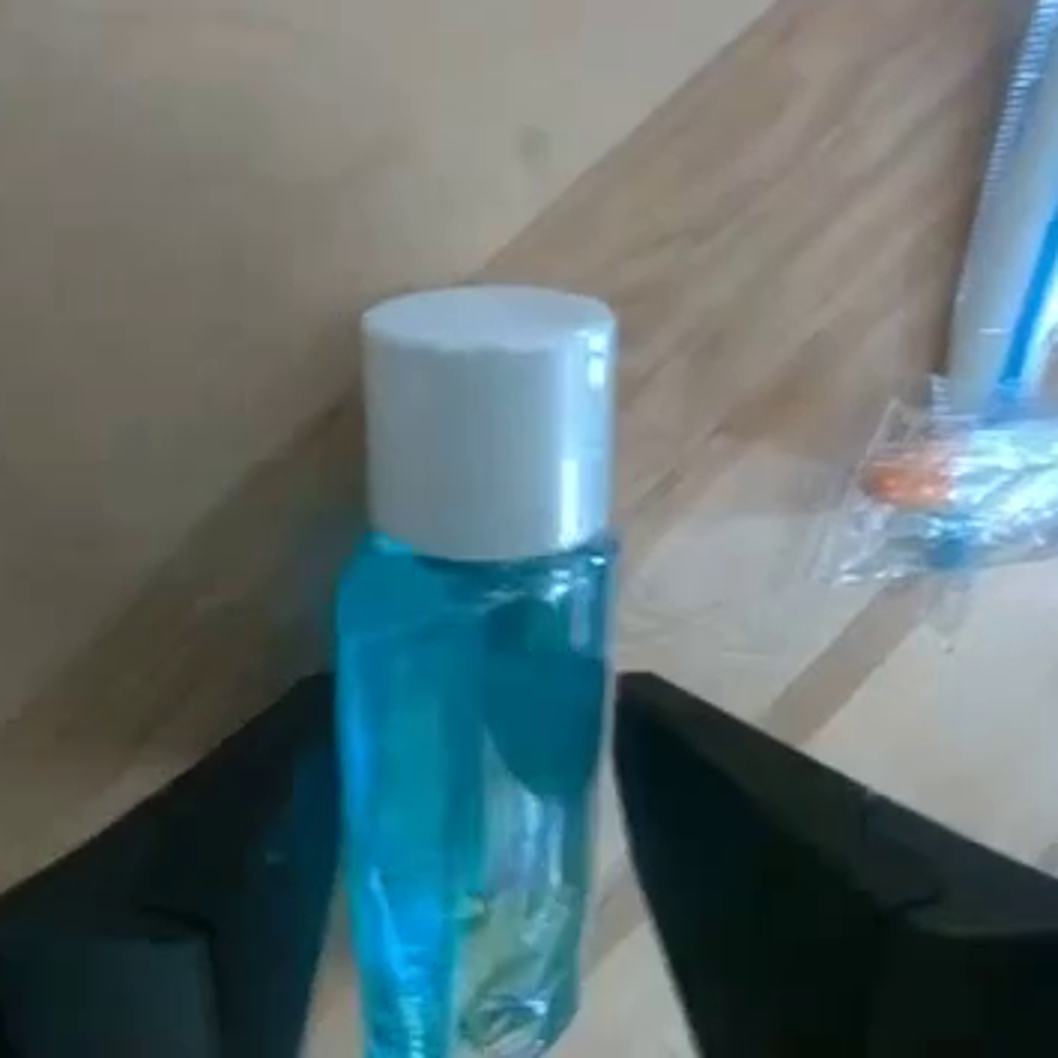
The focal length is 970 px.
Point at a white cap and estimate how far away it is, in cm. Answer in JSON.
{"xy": [485, 354], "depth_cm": 7.1}
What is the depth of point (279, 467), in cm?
8.4
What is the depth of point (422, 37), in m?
0.07
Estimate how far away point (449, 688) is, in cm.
8.1
